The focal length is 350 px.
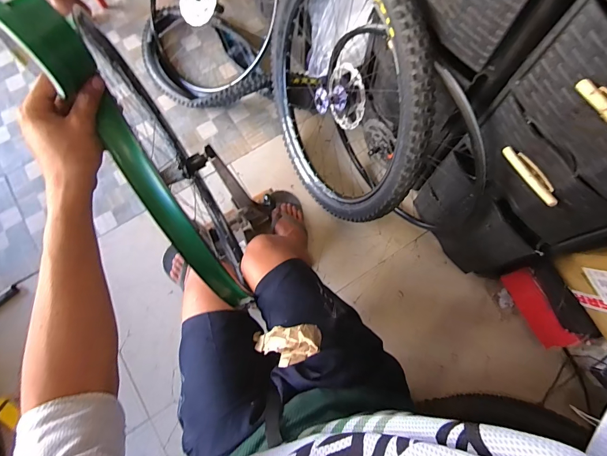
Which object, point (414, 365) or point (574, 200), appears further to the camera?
point (414, 365)

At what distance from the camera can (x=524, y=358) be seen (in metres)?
1.07

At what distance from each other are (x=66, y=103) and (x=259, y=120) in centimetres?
97.2

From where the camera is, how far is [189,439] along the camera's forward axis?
0.57 m

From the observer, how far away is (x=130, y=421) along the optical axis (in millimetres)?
1072

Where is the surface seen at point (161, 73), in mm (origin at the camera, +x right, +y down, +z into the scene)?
(-540, -590, 1327)

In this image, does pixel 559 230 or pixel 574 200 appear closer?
pixel 574 200

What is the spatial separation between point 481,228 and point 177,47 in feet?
4.43

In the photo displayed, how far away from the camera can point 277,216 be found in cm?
113.3

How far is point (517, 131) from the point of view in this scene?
644 mm

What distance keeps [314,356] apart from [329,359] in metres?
0.03

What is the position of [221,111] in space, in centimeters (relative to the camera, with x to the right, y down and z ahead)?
(-30.9, -44.5, 132.3)

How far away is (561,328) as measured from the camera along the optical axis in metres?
0.94

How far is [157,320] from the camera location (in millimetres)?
1152

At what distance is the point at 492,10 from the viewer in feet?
1.72

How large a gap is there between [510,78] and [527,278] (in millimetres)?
609

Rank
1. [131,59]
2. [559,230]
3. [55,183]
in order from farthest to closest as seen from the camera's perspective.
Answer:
[131,59], [559,230], [55,183]

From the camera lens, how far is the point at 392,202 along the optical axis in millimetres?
811

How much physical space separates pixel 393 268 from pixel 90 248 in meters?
0.93

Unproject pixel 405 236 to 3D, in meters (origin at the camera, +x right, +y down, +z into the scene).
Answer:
(0.354, 0.030, 1.184)

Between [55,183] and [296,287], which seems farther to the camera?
[296,287]

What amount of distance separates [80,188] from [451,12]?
649 millimetres

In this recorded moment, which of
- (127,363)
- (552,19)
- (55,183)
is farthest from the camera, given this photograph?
(127,363)
